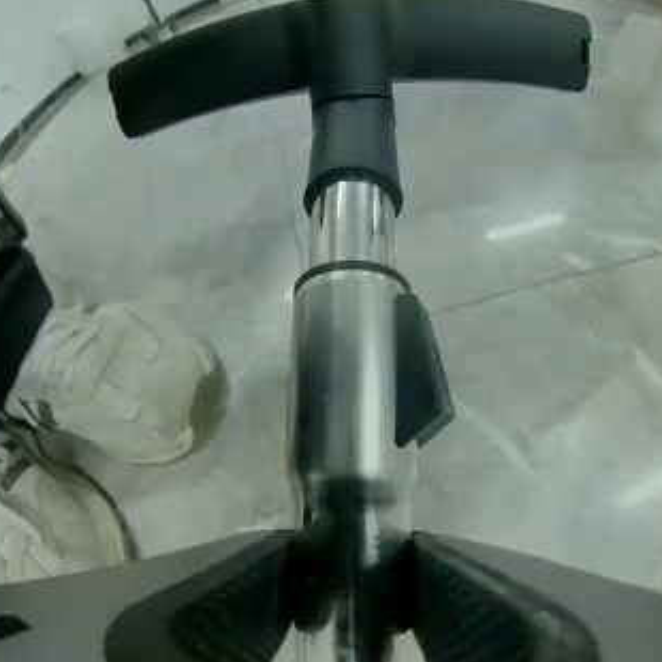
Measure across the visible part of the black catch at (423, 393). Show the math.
True size: about 4.7 cm
Endpoints: (423, 306), (423, 443)
Size in the image = 443 - 306 = 137 px
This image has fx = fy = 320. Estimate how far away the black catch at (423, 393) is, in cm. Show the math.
Distance from the camera = focal length * true size / size in the image = 320 * 4.7 / 137 = 11.0 cm
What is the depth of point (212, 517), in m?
0.210
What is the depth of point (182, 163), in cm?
37.2
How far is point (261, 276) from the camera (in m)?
0.276
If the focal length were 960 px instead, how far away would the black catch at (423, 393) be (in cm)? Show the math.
Distance from the camera = focal length * true size / size in the image = 960 * 4.7 / 137 = 32.9 cm
